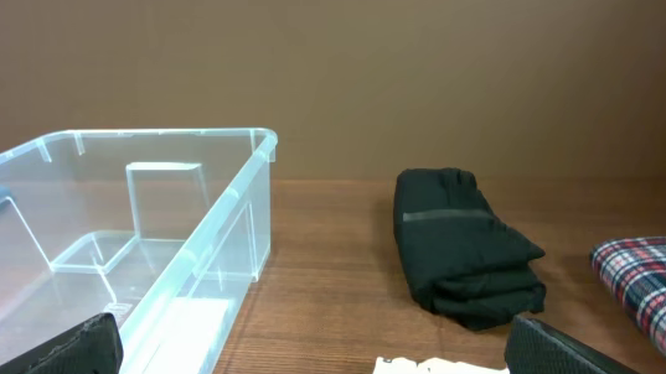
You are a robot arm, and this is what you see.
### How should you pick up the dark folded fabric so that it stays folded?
Support it from underneath, keeping it level.

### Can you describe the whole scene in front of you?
I see a wooden surface with a clear plastic bin on the left and a folded dark cloth to the right of the middle. A plaid cloth is partly in view at the right edge, and part of something white shows at the bottom. Behind everything is a plain brownish wall or panel.

### the black cloth located at (464, 245) vs the surface at (88, 330), which is further away
the black cloth located at (464, 245)

### Kindly provide the distance between the surface at (444, 248) and the black cloth located at (464, 245).
18mm

### Which of the surface at (444, 248) and the surface at (373, 170) is at the greater distance from the camera?
the surface at (373, 170)

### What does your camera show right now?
My camera shows a clear plastic container and some folded cloths on a wooden surface, with my gripper's tips at the lower edges of the view.

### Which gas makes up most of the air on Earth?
Nitrogen.

